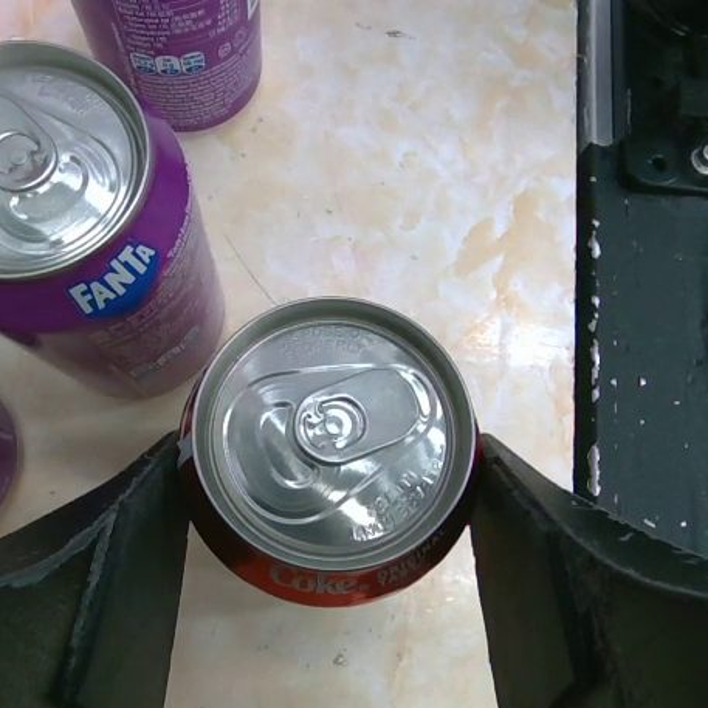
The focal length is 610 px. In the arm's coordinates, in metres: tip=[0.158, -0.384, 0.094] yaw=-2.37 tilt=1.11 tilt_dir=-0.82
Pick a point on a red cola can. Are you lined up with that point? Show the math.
Red cola can: pixel (327, 445)
Where the gripper would land, going straight down: (334, 450)
Error right in the image: about -0.002 m
Error up in the image: about -0.004 m
Image right, in the arm's axes = (cos(yaw), sin(yaw)) = (cos(-2.37), sin(-2.37)) = (-0.717, -0.697)
Image up, in the arm's axes = (-sin(yaw), cos(yaw)) = (0.697, -0.717)
Move = error right * image right + error up * image up = -0.002 * (-0.717, -0.697) + (-0.004) * (0.697, -0.717) = (-0.001, 0.004) m
New position = tip + move = (0.158, -0.384) + (-0.001, 0.004) = (0.157, -0.380) m
Length of the move = sqrt((-0.001)^2 + 0.004^2) = 0.004 m
Lined up (within 0.02 m)? 0.004 < 0.02, so yes
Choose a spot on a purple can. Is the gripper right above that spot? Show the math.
Purple can: pixel (37, 197)
Where the gripper would land, going straight down: (334, 450)
Error right in the image: about -0.061 m
Error up in the image: about 0.047 m
Image right, in the arm's axes = (cos(yaw), sin(yaw)) = (cos(-2.37), sin(-2.37)) = (-0.717, -0.697)
Image up, in the arm's axes = (-sin(yaw), cos(yaw)) = (0.697, -0.717)
Move = error right * image right + error up * image up = -0.061 * (-0.717, -0.697) + 0.047 * (0.697, -0.717) = (0.076, 0.009) m
New position = tip + move = (0.158, -0.384) + (0.076, 0.009) = (0.234, -0.375) m
Length of the move = sqrt(0.076^2 + 0.009^2) = 0.077 m
Lined up (within 0.02 m)? 0.077 >= 0.02, so no
